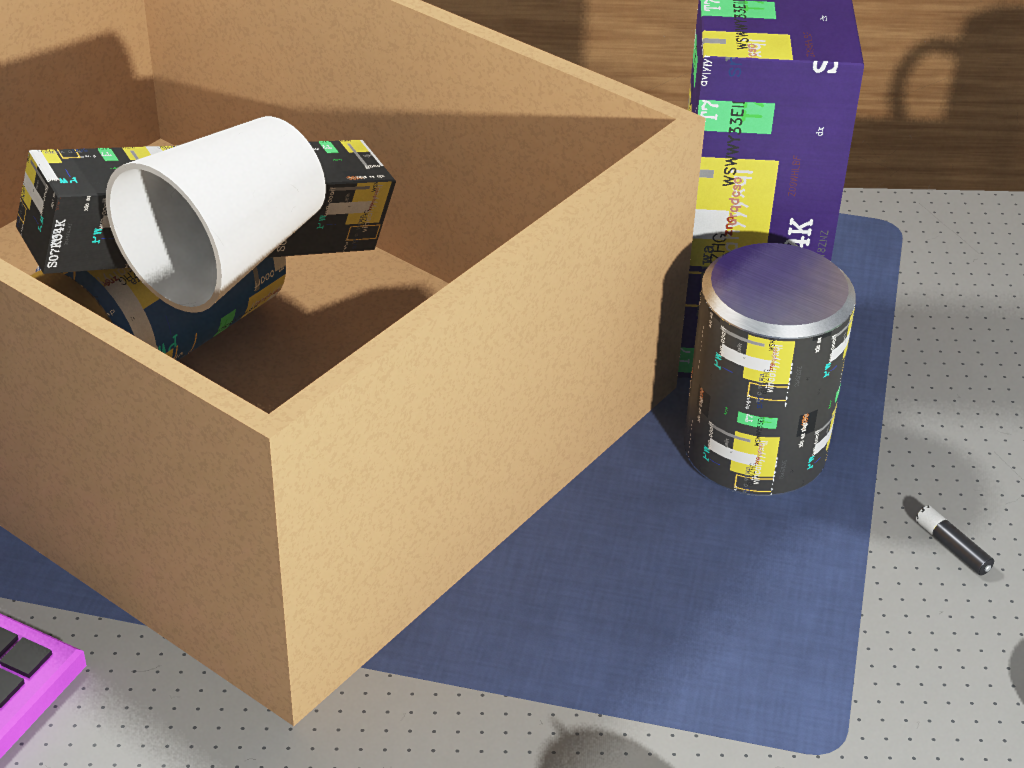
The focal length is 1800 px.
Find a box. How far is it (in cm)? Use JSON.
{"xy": [769, 129], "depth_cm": 87.9}
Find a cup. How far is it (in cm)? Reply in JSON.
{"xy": [231, 199], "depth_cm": 81.8}
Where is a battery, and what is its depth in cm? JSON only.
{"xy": [955, 540], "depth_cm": 87.9}
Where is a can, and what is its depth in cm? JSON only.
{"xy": [767, 367], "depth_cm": 85.4}
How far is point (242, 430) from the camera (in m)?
0.694
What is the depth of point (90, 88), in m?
1.080
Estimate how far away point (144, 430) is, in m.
0.743
